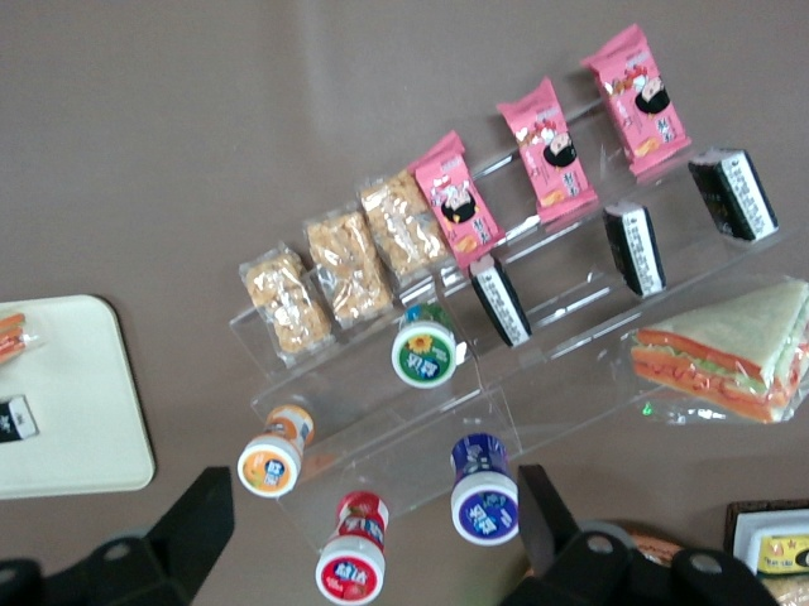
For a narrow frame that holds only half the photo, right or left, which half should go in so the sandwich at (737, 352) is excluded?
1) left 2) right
1) left
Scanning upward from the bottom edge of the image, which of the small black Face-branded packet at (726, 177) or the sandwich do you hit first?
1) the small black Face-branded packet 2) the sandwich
2) the sandwich
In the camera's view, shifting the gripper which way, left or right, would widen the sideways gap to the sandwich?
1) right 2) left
2) left
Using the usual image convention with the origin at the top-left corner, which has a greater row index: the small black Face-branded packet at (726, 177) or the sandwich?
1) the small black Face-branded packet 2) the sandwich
2) the sandwich
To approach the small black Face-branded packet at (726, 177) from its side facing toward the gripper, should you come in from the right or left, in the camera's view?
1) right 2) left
2) left
